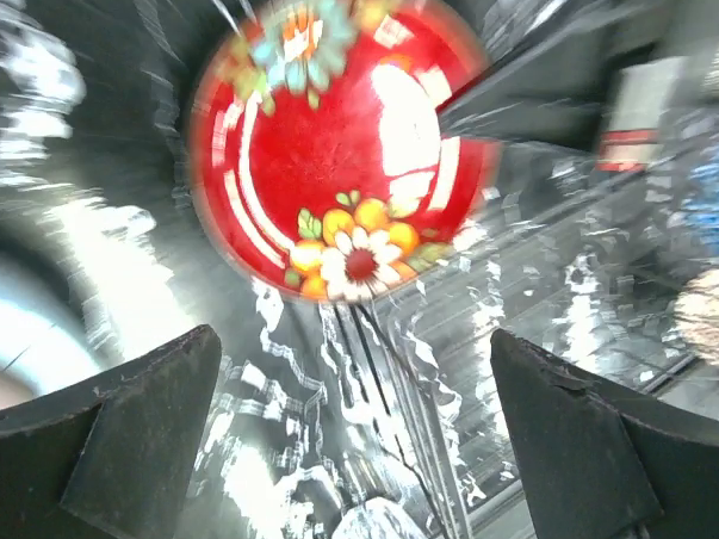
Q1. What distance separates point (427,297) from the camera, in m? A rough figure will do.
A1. 0.32m

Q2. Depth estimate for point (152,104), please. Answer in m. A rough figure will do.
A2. 0.22m

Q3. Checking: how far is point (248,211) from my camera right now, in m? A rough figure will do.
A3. 0.24m

